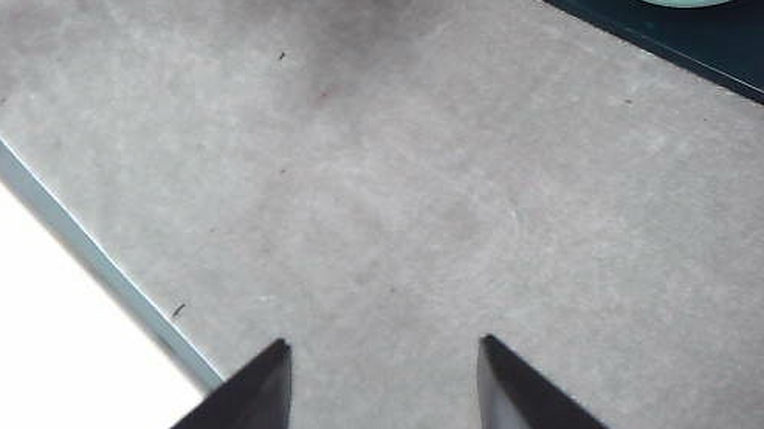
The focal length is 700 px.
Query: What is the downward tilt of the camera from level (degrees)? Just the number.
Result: 61
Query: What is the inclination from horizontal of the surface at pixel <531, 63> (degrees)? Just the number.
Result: 0
